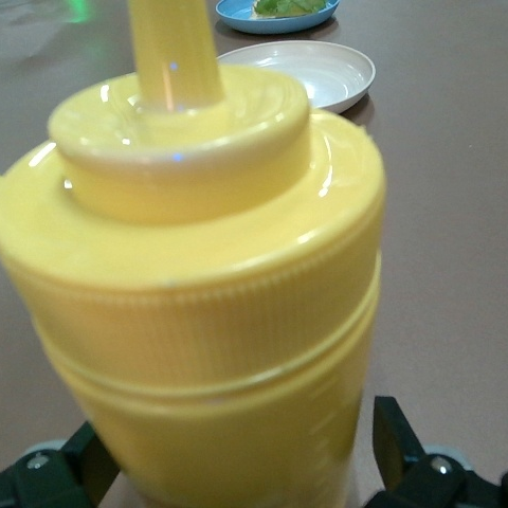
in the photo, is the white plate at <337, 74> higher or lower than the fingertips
In the photo, the white plate at <337, 74> appears higher than the fingertips.
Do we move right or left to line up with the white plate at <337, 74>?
My answer: right.
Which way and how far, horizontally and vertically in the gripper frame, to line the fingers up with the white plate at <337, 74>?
It's 0.075 meters to the right and 0.232 meters up.
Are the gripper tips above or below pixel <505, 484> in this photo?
The gripper tips appear above pixel <505, 484> in the photo.
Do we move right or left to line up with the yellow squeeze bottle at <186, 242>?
My answer: left.
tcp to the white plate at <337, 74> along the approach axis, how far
Estimated 0.337 meters.
